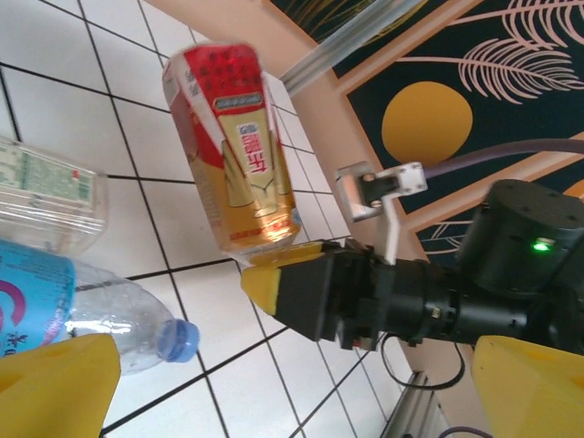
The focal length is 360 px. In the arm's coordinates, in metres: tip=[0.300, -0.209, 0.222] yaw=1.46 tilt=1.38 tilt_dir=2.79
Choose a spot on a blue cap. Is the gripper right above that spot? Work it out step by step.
Blue cap: pixel (178, 338)
Spot straight below the gripper: below the picture
Gap right in the picture ≈ 0.068 m
Gap up in the picture ≈ 0.087 m
Picture right, in the arm's axes = (cos(yaw), sin(yaw)) = (cos(1.46), sin(1.46)) = (0.111, 0.994)
Picture up, in the arm's axes = (-sin(yaw), cos(yaw)) = (-0.994, 0.111)
Move = gap right × picture right + gap up × picture up = 0.068 × (0.111, 0.994) + 0.087 × (-0.994, 0.111) = (-0.079, 0.077) m
Target = tip + move = (0.300, -0.209) + (-0.079, 0.077) = (0.221, -0.132) m
Length of the move = √((-0.079)² + 0.077²) = 0.110 m
Lined up (within 0.02 m)? 0.110 ≥ 0.02, so no
